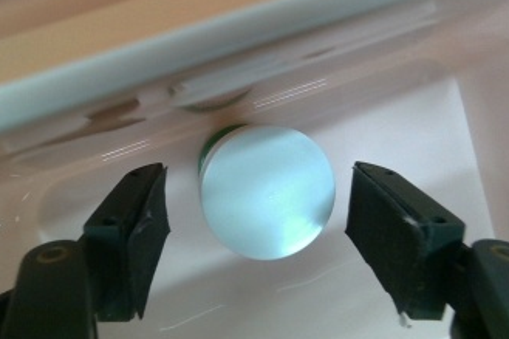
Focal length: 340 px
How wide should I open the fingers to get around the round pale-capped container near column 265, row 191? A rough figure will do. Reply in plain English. The span of the round pale-capped container near column 265, row 191 from edge to edge is 4 cm.
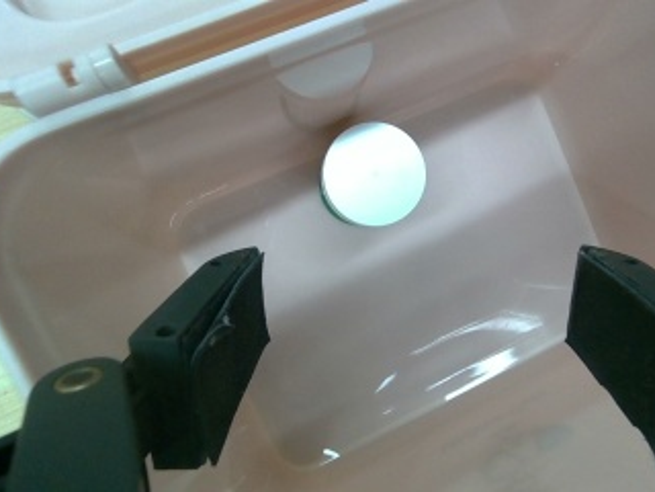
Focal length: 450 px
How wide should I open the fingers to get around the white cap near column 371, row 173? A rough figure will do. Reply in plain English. The span of the white cap near column 371, row 173 from edge to edge is 4 cm.
